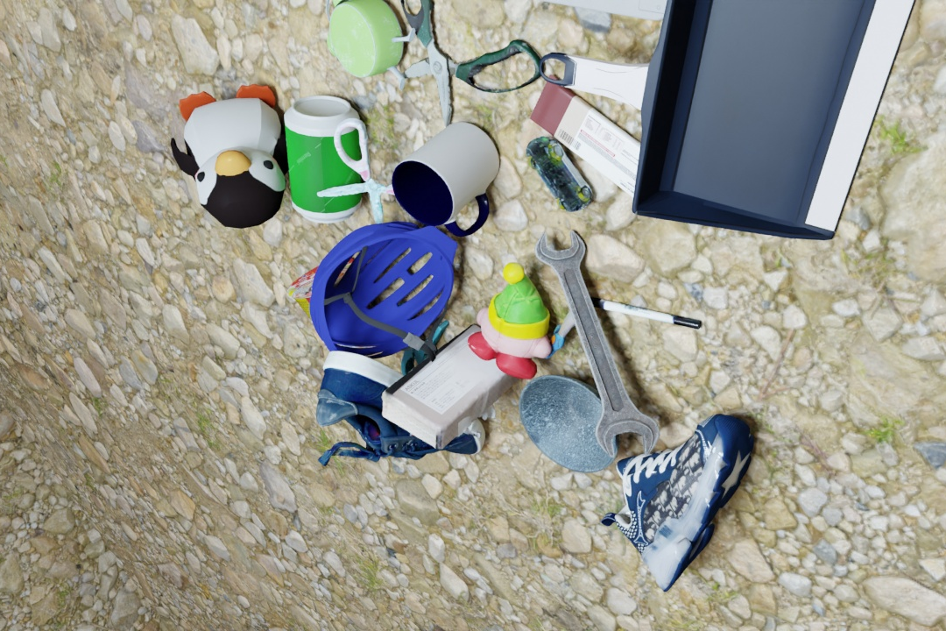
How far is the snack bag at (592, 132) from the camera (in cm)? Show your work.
Edges: (539, 97), (637, 170)
Real span across the line of sight ≈ 12.3 cm
Apparent span = √((637 - 539)² + (170 - 97)²) = 122 px
Focal length ≈ 800 px
Depth = focal length · real span / apparent span = 800 · 12.3 / 122 = 80.7 cm
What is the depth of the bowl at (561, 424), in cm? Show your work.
Edges: (529, 437), (614, 437)
Real span across the line of sight ≈ 10.3 cm
Apparent span = 614 - 529 = 85 px
Depth = focal length · real span / apparent span = 800 · 10.3 / 85 = 96.9 cm
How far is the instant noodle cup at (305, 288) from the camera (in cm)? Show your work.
Edges: (356, 254), (303, 311)
Real span across the line of sight ≈ 10.9 cm
Apparent span = √((356 - 303)² + (311 - 254)²) = 78 px
Depth = focal length · real span / apparent span = 800 · 10.9 / 78 = 111.8 cm
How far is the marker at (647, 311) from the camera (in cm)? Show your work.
Edges: (592, 302), (702, 325)
Real span across the line of sight ≈ 12.3 cm
Apparent span = √((702 - 592)² + (325 - 302)²) = 112 px
Depth = focal length · real span / apparent span = 800 · 12.3 / 112 = 87.9 cm
